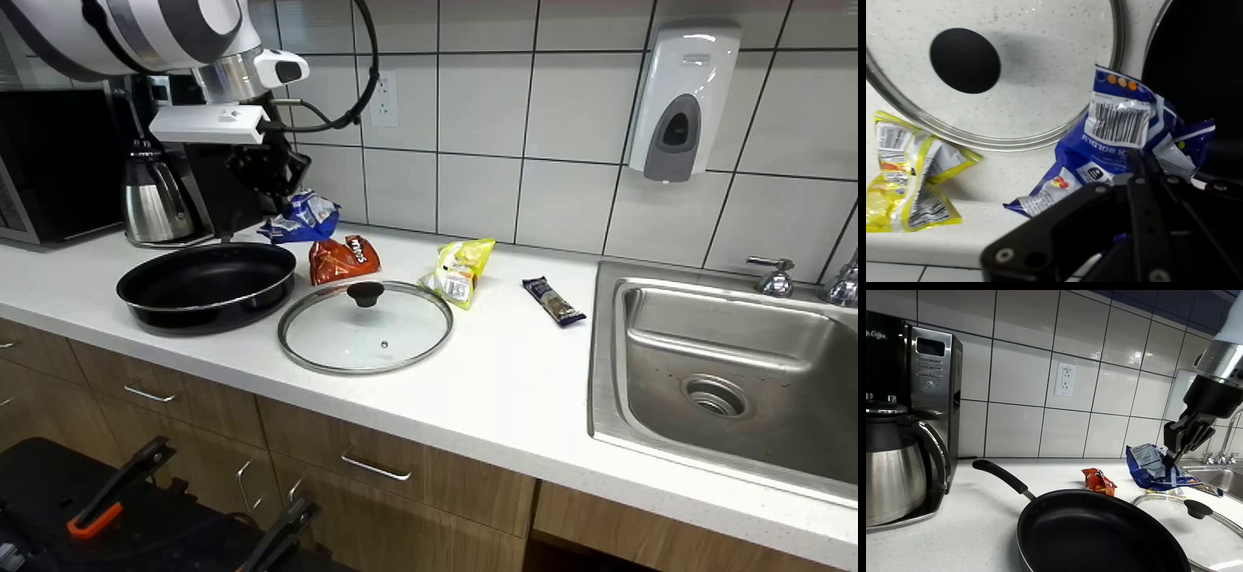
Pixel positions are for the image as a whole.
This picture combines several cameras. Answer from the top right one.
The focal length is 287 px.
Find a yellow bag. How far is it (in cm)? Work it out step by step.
Position in the image: (899, 184)
Edges: (897, 232), (929, 133)
Size in the image = sqrt((929 - 897)^2 + (232 - 133)^2) = 104 px
Physical size: about 11.9 cm
Depth = focal length * physical size / size in the image = 287 * 11.9 / 104 = 32.8 cm
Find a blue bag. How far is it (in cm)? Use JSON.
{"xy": [1107, 141], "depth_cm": 16.8}
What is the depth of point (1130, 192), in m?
0.109
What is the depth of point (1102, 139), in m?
0.168
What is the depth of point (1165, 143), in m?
0.169
